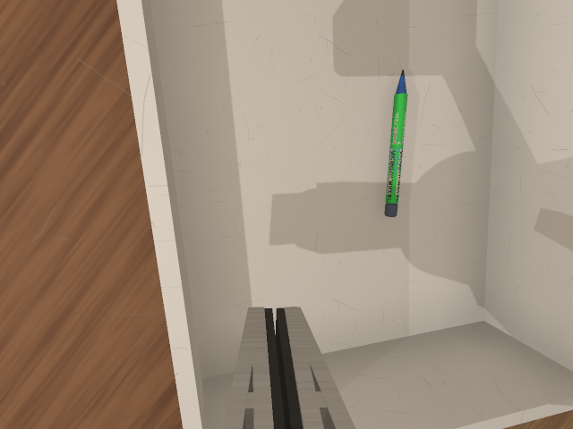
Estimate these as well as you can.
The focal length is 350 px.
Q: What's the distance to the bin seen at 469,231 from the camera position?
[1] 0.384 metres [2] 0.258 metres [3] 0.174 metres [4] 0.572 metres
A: 2
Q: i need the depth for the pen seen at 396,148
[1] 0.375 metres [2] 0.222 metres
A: 2
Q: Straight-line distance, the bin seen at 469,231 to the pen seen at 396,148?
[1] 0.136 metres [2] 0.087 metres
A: 2
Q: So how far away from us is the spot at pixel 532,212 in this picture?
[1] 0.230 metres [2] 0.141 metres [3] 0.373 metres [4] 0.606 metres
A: 1
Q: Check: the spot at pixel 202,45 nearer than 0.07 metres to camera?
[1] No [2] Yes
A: 1
